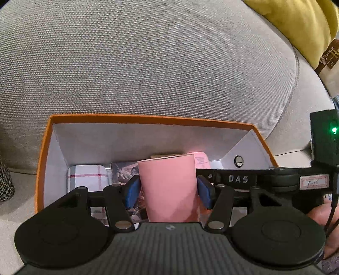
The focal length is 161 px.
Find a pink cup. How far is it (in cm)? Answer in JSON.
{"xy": [169, 188], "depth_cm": 12.0}
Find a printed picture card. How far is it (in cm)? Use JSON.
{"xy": [123, 172], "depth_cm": 20.2}
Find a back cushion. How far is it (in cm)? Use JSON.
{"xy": [148, 63], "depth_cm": 13.7}
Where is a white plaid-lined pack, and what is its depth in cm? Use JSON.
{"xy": [86, 177], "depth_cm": 17.9}
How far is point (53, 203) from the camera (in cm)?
6.4
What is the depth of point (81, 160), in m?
0.18
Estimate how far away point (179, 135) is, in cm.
20.3
